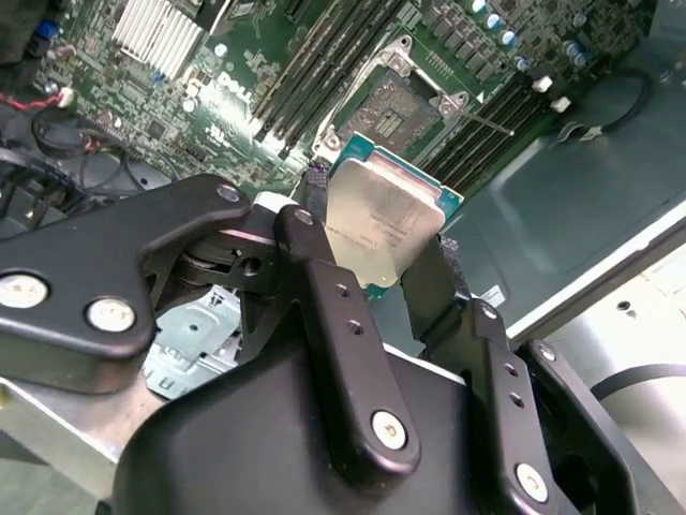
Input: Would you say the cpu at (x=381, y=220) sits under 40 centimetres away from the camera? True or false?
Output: true
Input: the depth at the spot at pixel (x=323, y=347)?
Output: Looks like 7.2 centimetres.
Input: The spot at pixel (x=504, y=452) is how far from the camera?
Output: I'd estimate 6.9 centimetres.
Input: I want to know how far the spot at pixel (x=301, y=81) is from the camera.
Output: I'd estimate 29.2 centimetres.
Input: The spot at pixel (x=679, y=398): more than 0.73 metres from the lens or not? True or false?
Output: false
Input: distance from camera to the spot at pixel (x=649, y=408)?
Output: The depth is 31.9 centimetres.
